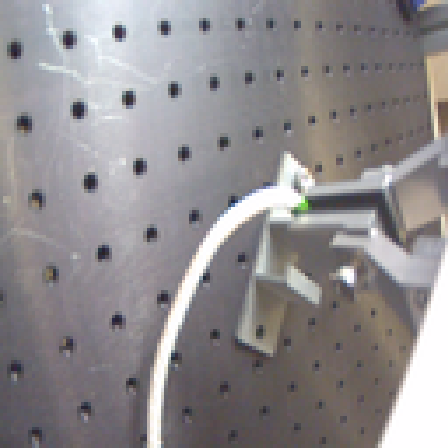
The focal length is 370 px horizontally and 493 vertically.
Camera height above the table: 159 mm
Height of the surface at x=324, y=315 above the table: 0 mm
